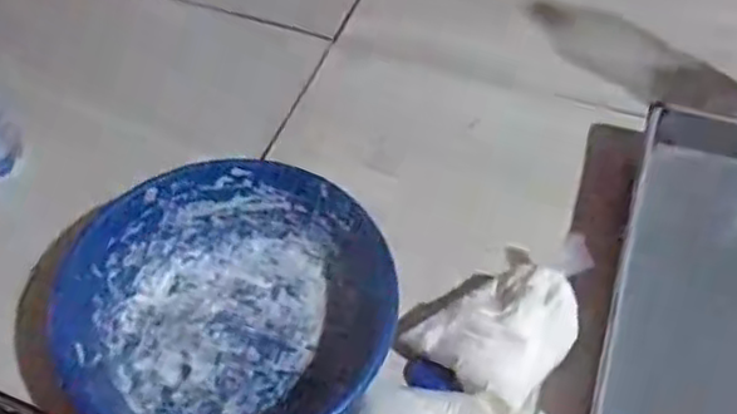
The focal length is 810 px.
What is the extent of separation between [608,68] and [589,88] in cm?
4.0

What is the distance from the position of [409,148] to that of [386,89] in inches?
2.48

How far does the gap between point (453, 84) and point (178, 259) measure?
31.9 centimetres

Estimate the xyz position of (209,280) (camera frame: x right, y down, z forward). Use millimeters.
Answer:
(-141, 65, 703)

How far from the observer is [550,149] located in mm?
805

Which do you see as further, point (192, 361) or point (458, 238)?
point (458, 238)

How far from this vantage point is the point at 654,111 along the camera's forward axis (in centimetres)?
73.6

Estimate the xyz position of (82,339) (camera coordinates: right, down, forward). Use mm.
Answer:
(-229, 106, 630)

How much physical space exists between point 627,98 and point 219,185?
0.404m

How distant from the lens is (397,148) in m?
0.811

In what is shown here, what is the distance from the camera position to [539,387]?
0.612 m

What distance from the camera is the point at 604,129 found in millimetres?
796

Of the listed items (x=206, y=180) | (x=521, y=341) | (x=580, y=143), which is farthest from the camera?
(x=580, y=143)

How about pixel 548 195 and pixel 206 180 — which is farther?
pixel 548 195

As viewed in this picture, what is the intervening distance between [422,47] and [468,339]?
0.318 m

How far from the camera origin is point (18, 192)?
0.804 m

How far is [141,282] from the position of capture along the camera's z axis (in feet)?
2.261

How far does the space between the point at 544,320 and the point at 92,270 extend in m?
0.364

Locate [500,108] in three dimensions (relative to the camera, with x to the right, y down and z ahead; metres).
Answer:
(0.130, -0.097, 0.808)

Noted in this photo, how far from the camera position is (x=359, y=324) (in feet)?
2.068

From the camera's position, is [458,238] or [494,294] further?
[458,238]

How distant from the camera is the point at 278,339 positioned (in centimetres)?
66.3

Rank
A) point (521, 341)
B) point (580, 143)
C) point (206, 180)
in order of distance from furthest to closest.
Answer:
point (580, 143)
point (206, 180)
point (521, 341)
